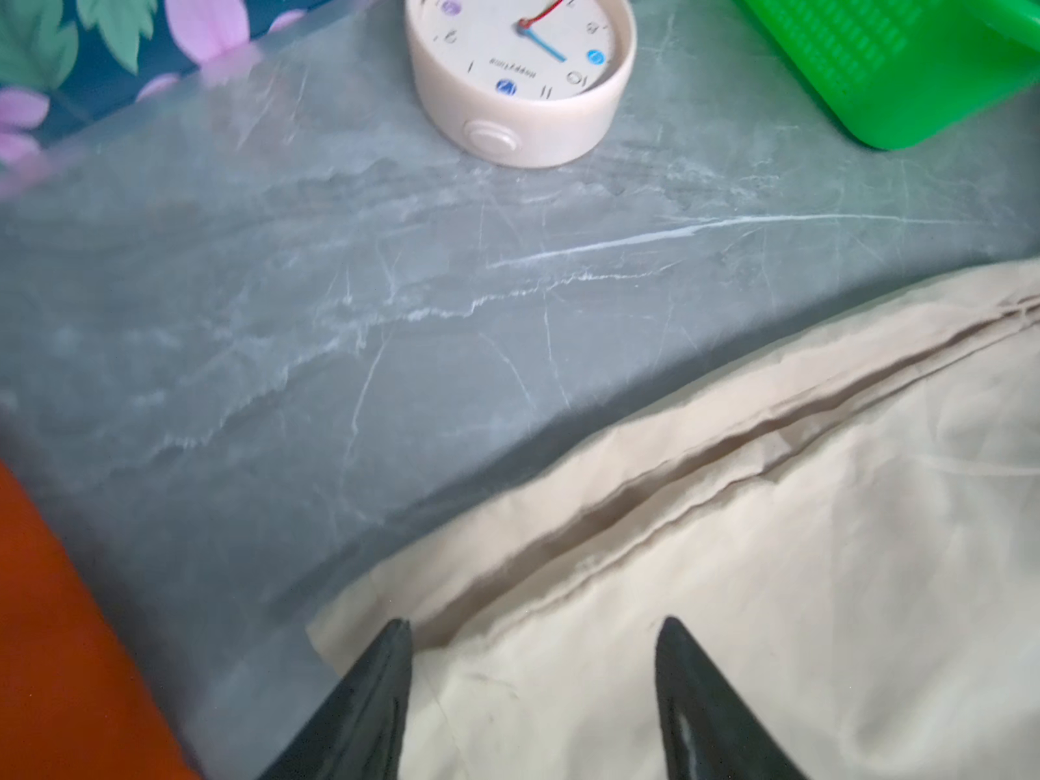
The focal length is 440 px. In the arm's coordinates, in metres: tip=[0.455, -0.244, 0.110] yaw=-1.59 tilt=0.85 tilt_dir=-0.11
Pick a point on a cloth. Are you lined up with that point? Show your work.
Cloth: pixel (897, 510)
Where the gripper would land, going straight down: (513, 622)
Error right in the image ~ 0.171 m
Error up in the image ~ 0.038 m
Image right, in the arm's axes = (cos(yaw), sin(yaw)) = (cos(-1.59), sin(-1.59)) = (-0.019, -1.000)
Image up, in the arm's axes = (-sin(yaw), cos(yaw)) = (1.000, -0.019)
Move = error right * image right + error up * image up = 0.171 * (-0.019, -1.000) + 0.038 * (1.000, -0.019) = (0.035, -0.172) m
Target = tip + move = (0.455, -0.244) + (0.035, -0.172) = (0.490, -0.416) m
Distance to move = sqrt(0.035**2 + (-0.172)**2) = 0.176 m
Lined up (within 0.02 m)? 0.176 >= 0.02, so no
